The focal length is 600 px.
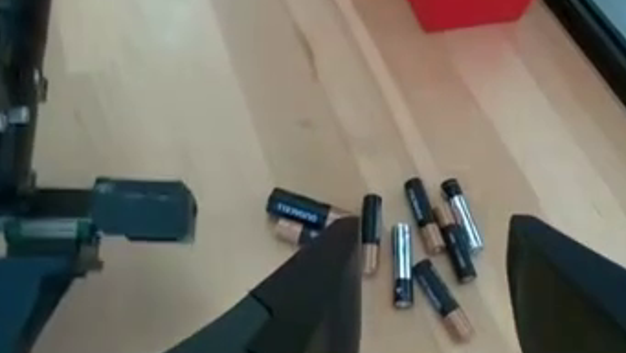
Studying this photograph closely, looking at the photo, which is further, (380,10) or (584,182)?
(380,10)

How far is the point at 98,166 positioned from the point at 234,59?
0.344 feet

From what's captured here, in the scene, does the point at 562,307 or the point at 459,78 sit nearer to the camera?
the point at 562,307

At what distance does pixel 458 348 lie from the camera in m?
0.287

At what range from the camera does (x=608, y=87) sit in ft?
1.275

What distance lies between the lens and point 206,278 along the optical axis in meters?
0.298

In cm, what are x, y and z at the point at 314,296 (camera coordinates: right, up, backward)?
(0.0, -1.5, -7.4)

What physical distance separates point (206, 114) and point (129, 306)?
11.6cm

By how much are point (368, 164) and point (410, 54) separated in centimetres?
9.6

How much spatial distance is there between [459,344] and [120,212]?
0.170 meters

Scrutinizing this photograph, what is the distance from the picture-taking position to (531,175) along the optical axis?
0.344m

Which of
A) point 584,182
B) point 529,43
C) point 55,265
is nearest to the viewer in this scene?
point 55,265

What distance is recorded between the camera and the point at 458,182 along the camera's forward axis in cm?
33.7

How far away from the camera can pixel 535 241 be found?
9.0 centimetres

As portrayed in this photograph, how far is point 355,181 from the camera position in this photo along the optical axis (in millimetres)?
334

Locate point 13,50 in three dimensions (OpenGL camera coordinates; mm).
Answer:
(-107, 46, -225)

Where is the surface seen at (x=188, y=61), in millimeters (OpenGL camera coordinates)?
(-75, 71, -373)

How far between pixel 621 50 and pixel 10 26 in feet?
1.188

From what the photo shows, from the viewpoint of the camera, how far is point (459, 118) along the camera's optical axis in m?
0.364

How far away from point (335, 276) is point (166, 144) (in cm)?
27.4

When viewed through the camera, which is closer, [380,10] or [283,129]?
[283,129]

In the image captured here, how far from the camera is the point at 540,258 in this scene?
85 mm

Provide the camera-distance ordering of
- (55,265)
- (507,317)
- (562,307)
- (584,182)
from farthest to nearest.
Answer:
(584,182) → (507,317) → (55,265) → (562,307)
